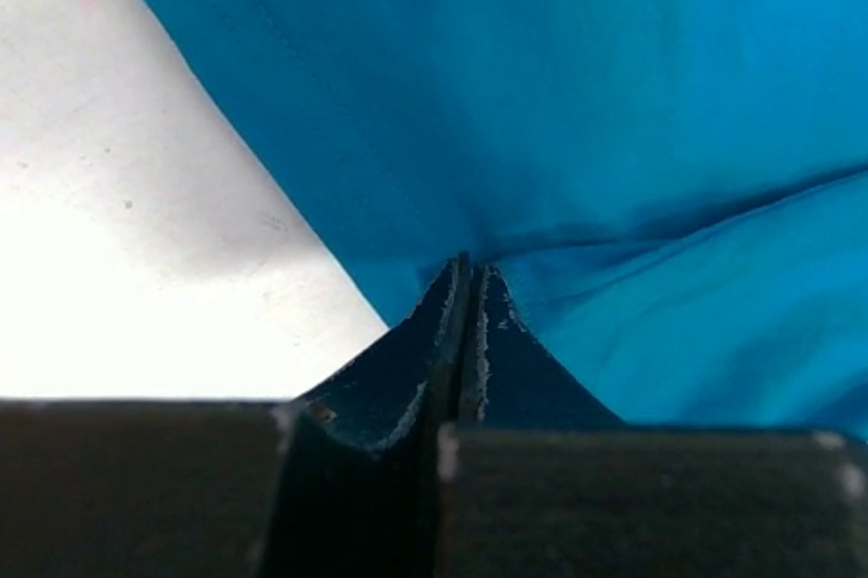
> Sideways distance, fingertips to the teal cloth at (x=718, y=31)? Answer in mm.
49 mm to the right
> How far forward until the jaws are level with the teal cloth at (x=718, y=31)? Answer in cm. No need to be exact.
4 cm
